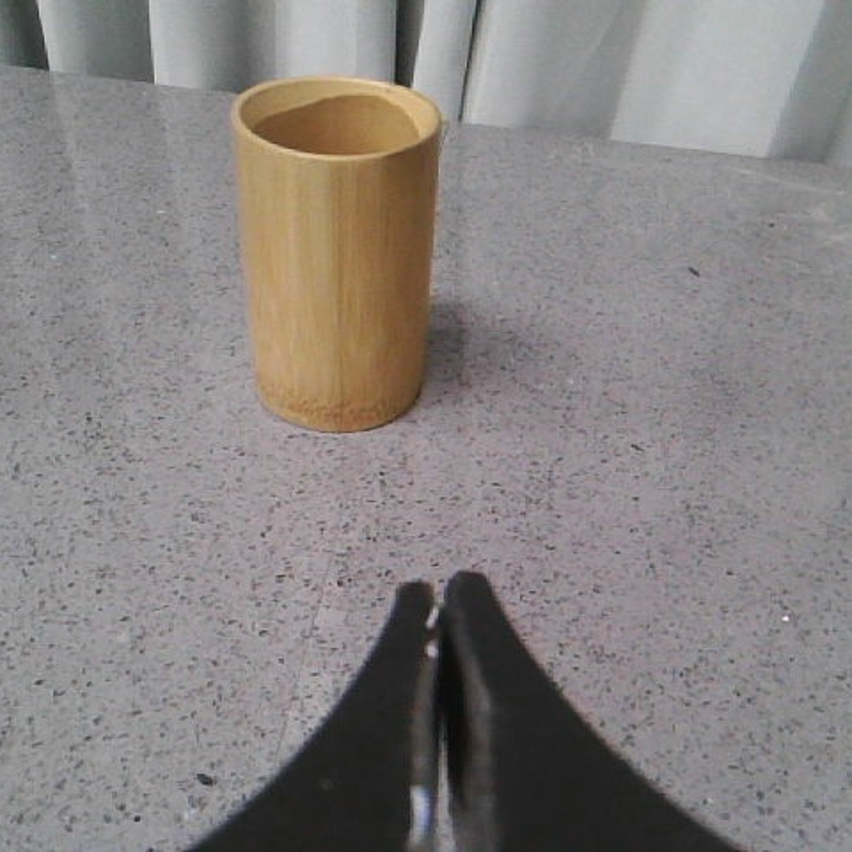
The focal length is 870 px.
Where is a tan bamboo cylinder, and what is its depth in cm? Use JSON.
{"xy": [339, 251], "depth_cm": 32.9}
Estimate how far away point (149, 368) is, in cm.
41.1
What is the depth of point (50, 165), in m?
0.56
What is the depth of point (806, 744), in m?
0.29
